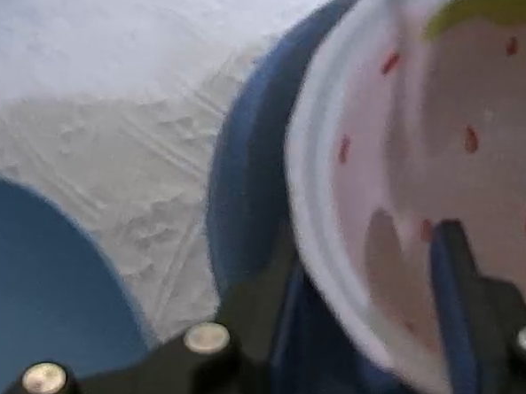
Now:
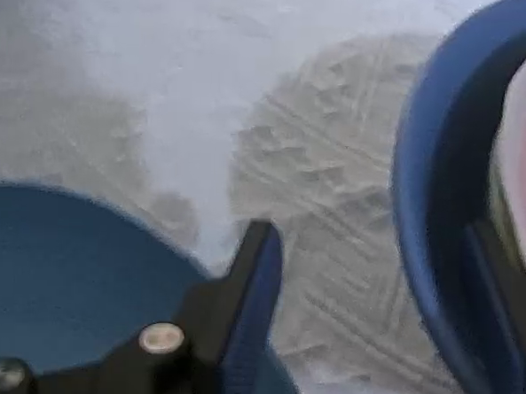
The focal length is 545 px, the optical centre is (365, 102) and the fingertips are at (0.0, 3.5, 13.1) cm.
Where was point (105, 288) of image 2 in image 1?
[34, 263]
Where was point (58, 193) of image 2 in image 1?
out of view
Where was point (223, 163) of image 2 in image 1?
[148, 151]
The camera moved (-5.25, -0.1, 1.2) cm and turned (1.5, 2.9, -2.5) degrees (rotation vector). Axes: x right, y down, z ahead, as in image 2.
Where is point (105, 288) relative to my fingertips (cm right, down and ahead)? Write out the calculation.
Same point in image 1: (34, 263)
Lens distortion: too large to triangulate
Depth: about 14.7 cm
Right of the camera: about -8.0 cm
Down from the camera: about 5.7 cm
From the fingertips = (right, down, depth) - fingertips = (-8.0, 5.7, 14.7) - (0.0, 3.5, 13.1) = (-8.0, 2.2, 1.6) cm
Between the fingers? no
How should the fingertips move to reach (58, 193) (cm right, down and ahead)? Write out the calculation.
Same point in image 1: out of view, so can't triangulate
Depth: about 14.0 cm
Right of the camera: about -9.0 cm
Down from the camera: about 2.7 cm
From the fingertips = (right, down, depth) - fingertips = (-9.0, 2.7, 14.0) - (0.0, 3.5, 13.1) = (-9.0, -0.8, 0.9) cm
Between the fingers? no
